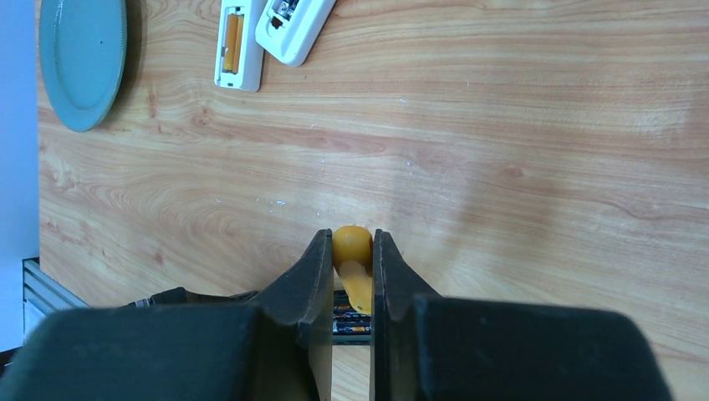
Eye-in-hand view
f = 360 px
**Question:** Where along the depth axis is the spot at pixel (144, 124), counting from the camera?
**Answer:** 39.4 cm.

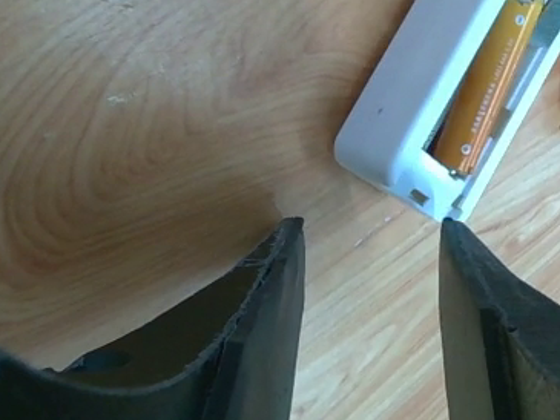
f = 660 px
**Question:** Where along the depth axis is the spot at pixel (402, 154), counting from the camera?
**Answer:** 13.6 cm.

